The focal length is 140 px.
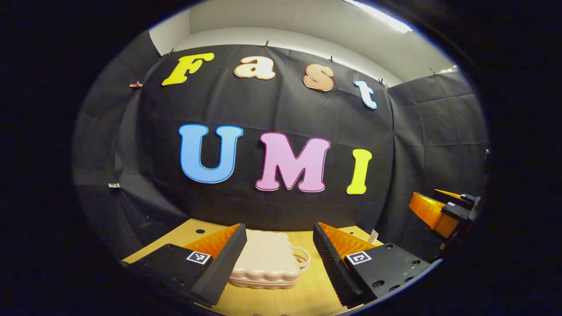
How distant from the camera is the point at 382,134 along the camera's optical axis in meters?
0.815

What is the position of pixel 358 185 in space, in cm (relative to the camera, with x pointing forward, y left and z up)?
(76.0, -44.6, -17.0)

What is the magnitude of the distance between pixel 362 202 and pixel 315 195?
1.182 ft

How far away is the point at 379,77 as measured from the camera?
0.958 meters

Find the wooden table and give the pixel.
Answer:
(307,294)

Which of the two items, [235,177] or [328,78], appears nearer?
[235,177]

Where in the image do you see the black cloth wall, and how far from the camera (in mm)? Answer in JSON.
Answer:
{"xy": [281, 206], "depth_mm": 702}

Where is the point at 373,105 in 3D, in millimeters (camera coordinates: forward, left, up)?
(814, -658, 461)

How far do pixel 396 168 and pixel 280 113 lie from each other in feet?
3.007

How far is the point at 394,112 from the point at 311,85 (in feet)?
2.588

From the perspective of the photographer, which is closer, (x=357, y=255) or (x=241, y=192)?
(x=357, y=255)

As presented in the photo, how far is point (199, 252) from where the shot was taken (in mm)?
63

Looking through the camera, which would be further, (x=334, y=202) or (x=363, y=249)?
(x=334, y=202)

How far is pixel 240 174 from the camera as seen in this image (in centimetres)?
63.9

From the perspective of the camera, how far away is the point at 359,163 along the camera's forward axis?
0.759m

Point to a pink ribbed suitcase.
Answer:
[268,263]

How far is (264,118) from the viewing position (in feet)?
2.142

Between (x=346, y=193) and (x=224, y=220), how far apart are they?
720 millimetres

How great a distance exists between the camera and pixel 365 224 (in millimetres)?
809

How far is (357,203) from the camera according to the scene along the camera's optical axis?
777mm
